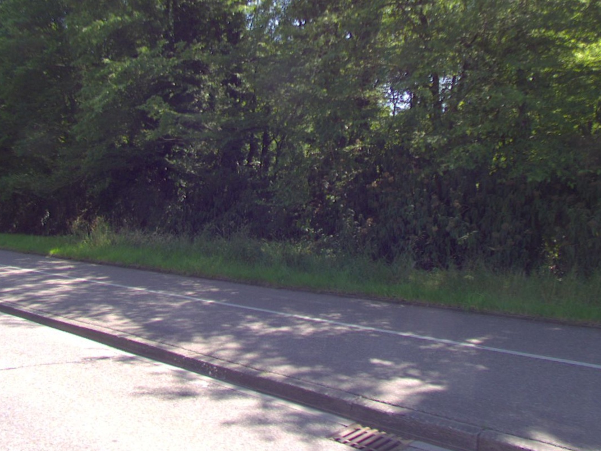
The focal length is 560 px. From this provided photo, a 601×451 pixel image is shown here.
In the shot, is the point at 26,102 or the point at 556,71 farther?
the point at 26,102

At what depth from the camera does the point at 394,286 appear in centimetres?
1028

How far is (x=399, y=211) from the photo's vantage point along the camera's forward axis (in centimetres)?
1199

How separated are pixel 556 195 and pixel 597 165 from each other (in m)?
1.31

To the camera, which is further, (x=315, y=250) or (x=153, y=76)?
(x=153, y=76)

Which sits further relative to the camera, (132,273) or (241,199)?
(241,199)

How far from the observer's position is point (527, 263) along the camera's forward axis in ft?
37.2

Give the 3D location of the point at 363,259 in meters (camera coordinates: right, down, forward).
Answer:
(1.18, 0.62, 10.91)

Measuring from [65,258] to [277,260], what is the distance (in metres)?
6.35

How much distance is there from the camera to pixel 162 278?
1235cm

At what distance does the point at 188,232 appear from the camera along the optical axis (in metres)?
17.9

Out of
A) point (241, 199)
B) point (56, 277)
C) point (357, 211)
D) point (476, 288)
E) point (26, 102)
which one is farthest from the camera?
point (26, 102)

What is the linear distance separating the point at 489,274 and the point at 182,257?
6.74 m

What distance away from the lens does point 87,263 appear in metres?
14.5

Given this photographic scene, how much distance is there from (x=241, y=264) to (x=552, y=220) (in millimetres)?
6256

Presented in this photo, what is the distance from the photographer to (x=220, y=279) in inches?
461

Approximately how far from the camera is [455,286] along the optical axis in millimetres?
9614

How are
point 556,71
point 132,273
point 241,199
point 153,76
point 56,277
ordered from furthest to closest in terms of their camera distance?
1. point 241,199
2. point 153,76
3. point 132,273
4. point 56,277
5. point 556,71

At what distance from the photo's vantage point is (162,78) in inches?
694

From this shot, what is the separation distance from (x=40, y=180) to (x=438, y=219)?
15381 millimetres

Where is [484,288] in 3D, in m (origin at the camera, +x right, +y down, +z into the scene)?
(2.97, 0.99, 9.60)

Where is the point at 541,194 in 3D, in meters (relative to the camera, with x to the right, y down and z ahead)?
(4.63, -0.60, 11.42)

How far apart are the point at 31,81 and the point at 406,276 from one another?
18600mm
